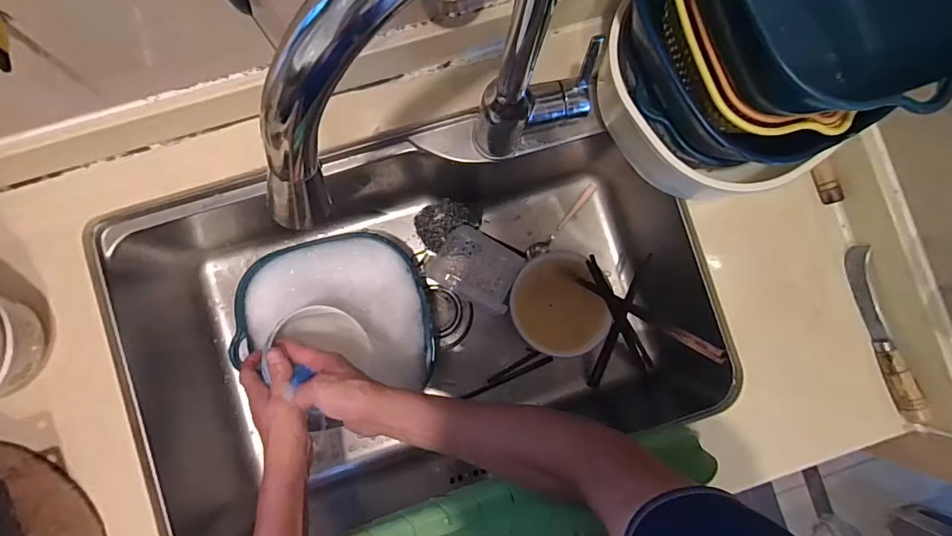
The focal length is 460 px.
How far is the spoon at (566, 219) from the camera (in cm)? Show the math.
Edges: (596, 187), (527, 258)
True size parallel to the image plane ≈ 15.8 cm
Size in the image = √((596 − 527)² + (258 − 187)²) = 99 px
Distance from the camera = focal length × true size ÷ size in the image = 460 × 15.8 ÷ 99 = 73.4 cm
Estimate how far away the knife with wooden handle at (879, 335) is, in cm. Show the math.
Edges: (851, 245), (918, 425)
True size parallel to the image plane ≈ 21.9 cm
Size in the image = √((918 − 851)² + (425 − 245)²) = 192 px
Distance from the camera = focal length × true size ÷ size in the image = 460 × 21.9 ÷ 192 = 52.5 cm
